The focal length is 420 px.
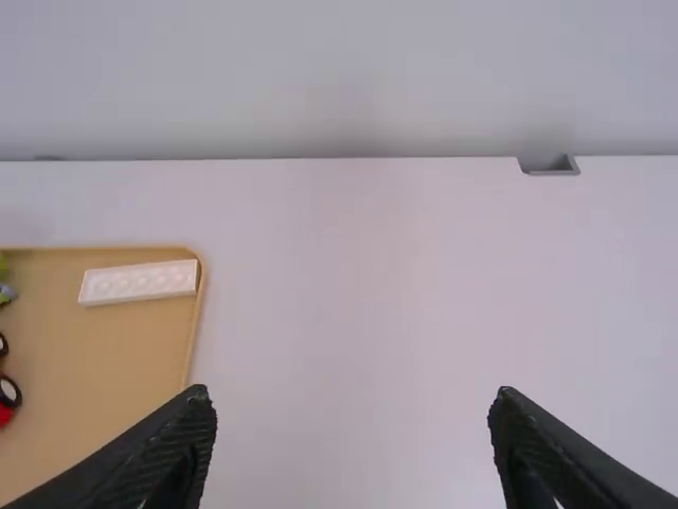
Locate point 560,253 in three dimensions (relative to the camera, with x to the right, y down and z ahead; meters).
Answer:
(0.205, -0.005, 0.396)

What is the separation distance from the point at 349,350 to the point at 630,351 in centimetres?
23.5

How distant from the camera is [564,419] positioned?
0.309 metres

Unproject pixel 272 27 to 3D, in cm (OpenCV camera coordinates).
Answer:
(-6.9, -21.2, 37.6)

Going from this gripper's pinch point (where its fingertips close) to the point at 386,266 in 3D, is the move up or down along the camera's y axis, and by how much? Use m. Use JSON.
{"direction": "up", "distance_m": 0.027}

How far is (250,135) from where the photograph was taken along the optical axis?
46.8cm

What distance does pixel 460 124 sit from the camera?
46.6 cm

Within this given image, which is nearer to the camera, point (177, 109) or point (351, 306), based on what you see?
point (351, 306)

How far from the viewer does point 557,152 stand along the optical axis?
497 mm

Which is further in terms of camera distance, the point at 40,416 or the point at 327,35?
the point at 327,35

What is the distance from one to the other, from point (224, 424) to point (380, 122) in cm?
34.1

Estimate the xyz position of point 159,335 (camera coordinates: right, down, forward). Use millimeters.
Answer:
(-155, 63, 338)

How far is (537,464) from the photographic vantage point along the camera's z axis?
72 mm

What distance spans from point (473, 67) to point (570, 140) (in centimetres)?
16.6

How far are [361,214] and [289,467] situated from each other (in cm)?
23.8

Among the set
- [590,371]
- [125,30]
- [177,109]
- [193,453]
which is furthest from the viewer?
[177,109]

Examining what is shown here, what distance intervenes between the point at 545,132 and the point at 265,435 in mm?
437

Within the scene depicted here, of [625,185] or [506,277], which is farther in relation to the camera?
[625,185]

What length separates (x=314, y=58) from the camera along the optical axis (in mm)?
401

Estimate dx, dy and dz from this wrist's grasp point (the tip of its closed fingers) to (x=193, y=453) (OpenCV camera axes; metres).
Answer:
(-0.032, 0.005, -0.012)

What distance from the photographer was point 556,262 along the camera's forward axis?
0.390 meters

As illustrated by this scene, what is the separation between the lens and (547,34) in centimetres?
38.8

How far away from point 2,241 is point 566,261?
541 mm

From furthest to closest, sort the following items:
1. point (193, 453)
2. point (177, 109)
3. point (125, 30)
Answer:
point (177, 109)
point (125, 30)
point (193, 453)

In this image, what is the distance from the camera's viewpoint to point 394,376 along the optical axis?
32.6 centimetres

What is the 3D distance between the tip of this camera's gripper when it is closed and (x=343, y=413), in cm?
22.9

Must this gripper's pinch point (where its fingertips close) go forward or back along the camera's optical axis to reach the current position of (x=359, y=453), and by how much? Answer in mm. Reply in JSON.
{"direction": "forward", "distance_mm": 199}
